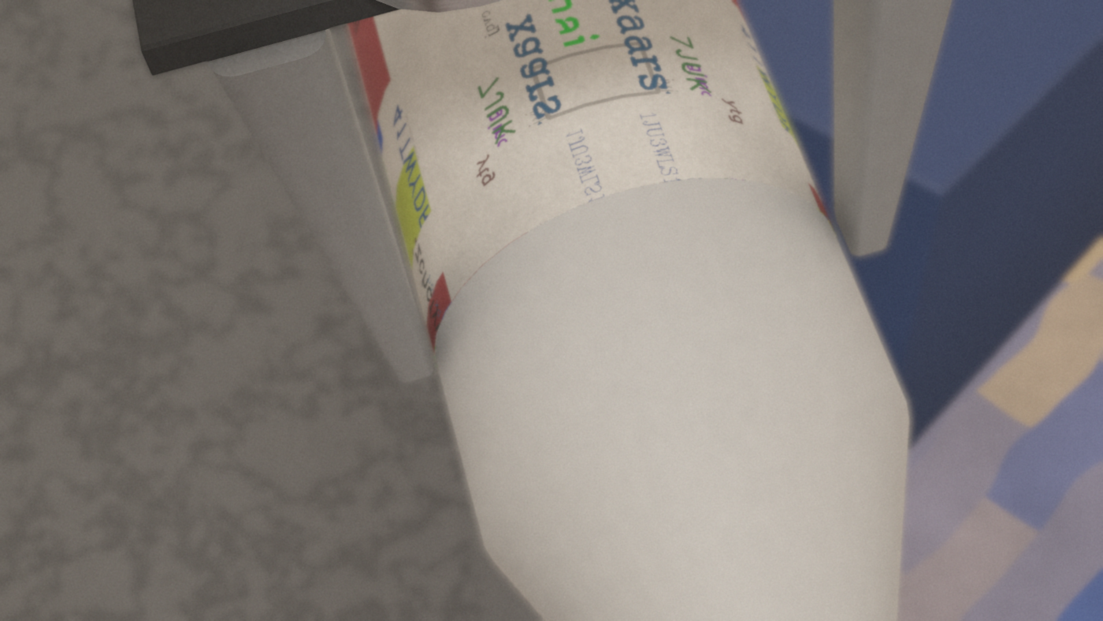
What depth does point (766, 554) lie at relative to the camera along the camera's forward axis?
0.285 metres

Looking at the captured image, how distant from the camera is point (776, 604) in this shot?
0.283 m

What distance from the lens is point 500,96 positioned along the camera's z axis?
1.072 ft

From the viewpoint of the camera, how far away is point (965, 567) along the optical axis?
2.298 ft

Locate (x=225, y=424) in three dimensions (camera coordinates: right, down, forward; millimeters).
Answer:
(-320, 112, 1851)

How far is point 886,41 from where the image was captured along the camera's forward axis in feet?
0.914

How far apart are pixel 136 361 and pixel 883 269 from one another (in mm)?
942

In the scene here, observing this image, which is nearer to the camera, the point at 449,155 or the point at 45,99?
the point at 449,155

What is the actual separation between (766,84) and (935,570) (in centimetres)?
39.4

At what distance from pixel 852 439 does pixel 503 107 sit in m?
0.084

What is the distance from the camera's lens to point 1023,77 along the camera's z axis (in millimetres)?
1211

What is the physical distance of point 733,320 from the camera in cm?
29.5

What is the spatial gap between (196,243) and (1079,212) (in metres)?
0.979

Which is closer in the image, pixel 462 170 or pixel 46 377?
pixel 462 170

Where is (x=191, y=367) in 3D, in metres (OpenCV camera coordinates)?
(-0.364, 0.058, 1.900)

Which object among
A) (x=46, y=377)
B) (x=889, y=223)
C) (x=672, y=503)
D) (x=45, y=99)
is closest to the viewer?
(x=672, y=503)

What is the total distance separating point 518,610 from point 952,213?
2.260 ft

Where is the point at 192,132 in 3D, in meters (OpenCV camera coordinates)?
(-0.408, -0.203, 2.140)

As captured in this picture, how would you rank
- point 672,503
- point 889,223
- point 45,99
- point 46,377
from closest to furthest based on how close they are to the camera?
1. point 672,503
2. point 889,223
3. point 46,377
4. point 45,99

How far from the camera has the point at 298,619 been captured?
1699 millimetres

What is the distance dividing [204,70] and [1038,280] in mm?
1131

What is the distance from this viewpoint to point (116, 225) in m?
2.036

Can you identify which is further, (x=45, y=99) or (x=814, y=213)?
(x=45, y=99)
